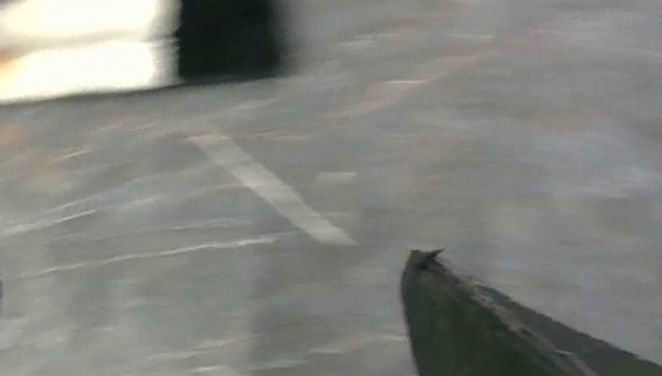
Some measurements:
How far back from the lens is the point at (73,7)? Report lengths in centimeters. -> 26.7
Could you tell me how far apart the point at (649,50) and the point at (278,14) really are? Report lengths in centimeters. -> 12.4
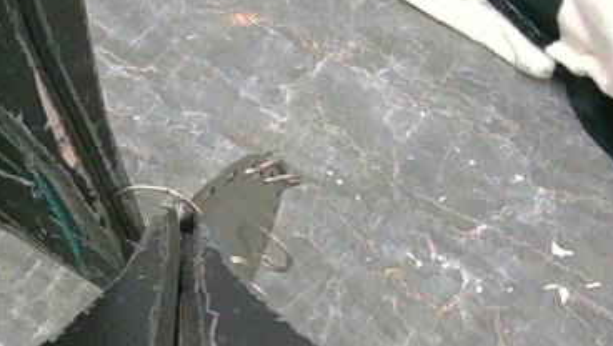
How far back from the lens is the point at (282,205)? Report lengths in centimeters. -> 39.2
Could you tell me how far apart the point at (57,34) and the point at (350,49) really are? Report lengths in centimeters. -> 34.8
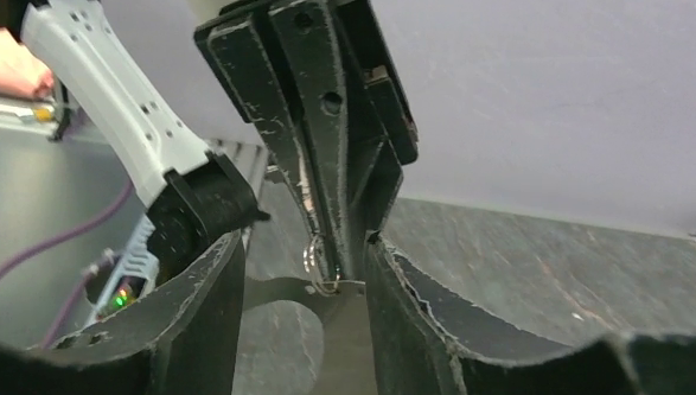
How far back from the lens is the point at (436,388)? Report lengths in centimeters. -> 6.6
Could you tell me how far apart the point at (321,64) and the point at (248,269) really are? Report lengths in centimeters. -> 41.7
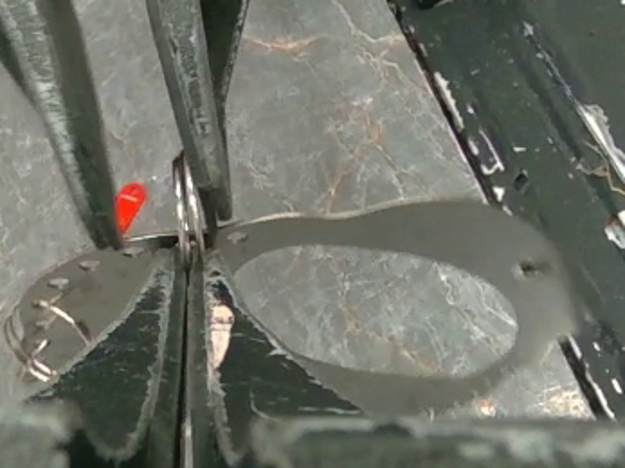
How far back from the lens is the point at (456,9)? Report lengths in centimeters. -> 50.5
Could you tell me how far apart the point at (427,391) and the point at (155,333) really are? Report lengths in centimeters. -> 31.4
